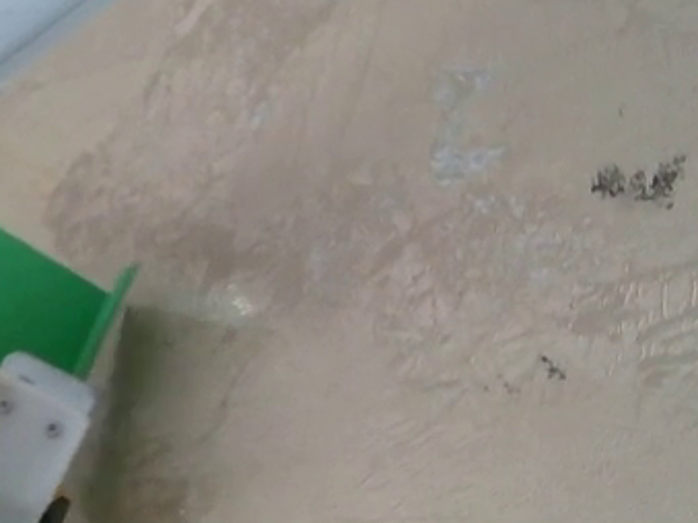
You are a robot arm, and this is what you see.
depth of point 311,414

Approximately 35.3cm.

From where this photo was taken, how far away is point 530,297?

32.0cm or so.

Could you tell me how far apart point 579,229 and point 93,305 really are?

Best guess: 23.4cm.

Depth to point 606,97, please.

It's roughly 33.0cm from the lens.

